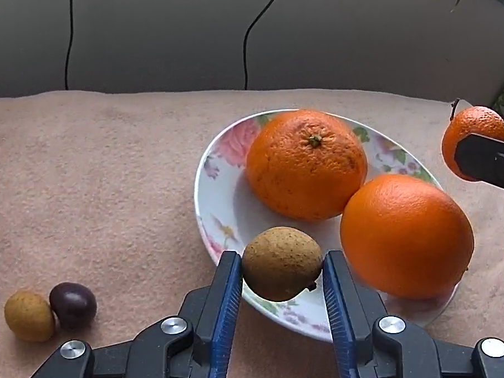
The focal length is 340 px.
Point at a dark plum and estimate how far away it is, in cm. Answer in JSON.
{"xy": [72, 301], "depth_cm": 13.0}
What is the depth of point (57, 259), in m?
0.157
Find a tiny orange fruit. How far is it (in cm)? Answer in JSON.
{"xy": [482, 121], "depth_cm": 14.0}
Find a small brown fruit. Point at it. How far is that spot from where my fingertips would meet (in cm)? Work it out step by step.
Where the fingertips would meet: pixel (282, 262), depth ≈ 13.1 cm
Small brown fruit: pixel (281, 261), depth ≈ 11.2 cm
Ahead = object depth - fingertip depth = 11.2 - 13.1 = -1.9 cm
Right of the fingertips ≈ 0.0 cm
Down from the fingertips ≈ -0.5 cm
Distance = sqrt(ahead^2 + right^2 + down^2) = sqrt((-1.9)^2 + 0.0^2 + (-0.5)^2) = 2.0 cm
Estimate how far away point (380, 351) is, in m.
0.073
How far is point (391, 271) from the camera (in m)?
0.156
